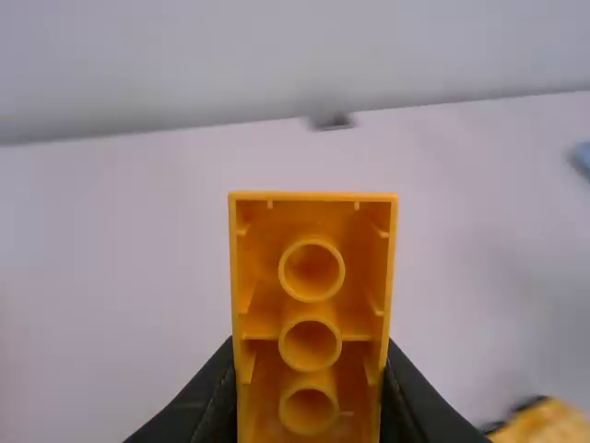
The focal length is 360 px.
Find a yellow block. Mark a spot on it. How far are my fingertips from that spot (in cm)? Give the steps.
Where the fingertips would meet: at (304, 355), depth ≈ 9.5 cm
Yellow block: at (310, 218), depth ≈ 7.7 cm
Ahead = object depth - fingertip depth = 7.7 - 9.5 = -1.8 cm
Right of the fingertips ≈ 0.1 cm
Down from the fingertips ≈ -3.6 cm
Total distance = √(ahead² + right² + down²) = √((-1.8)² + 0.1² + (-3.6)²) = 4.0 cm
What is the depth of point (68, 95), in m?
0.352
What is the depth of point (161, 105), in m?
0.398
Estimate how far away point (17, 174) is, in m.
0.318
